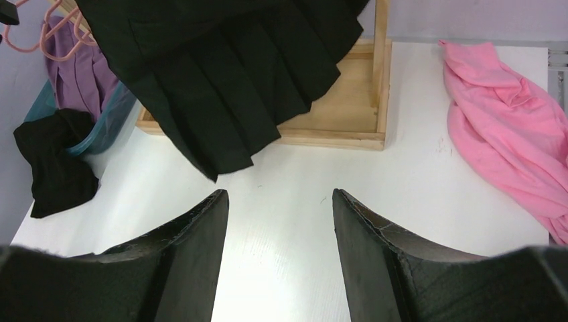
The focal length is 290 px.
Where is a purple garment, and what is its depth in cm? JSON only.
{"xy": [84, 80], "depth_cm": 73.9}
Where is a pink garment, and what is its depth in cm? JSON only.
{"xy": [508, 122], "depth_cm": 50.7}
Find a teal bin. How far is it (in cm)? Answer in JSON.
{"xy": [97, 142], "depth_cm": 69.8}
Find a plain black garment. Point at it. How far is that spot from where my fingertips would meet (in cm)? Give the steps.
Where the fingertips would meet: at (279, 194), depth ~ 15.0 cm
Plain black garment: at (65, 181), depth ~ 67.2 cm
Ahead = object depth - fingertip depth = 67.2 - 15.0 = 52.2 cm
Right of the fingertips ~ -50.6 cm
Down from the fingertips ~ 2.9 cm
Total distance = sqrt(ahead**2 + right**2 + down**2) = sqrt(52.2**2 + (-50.6)**2 + 2.9**2) = 72.8 cm
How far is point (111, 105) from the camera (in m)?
0.716
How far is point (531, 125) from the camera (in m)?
0.501
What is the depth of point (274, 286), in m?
0.532
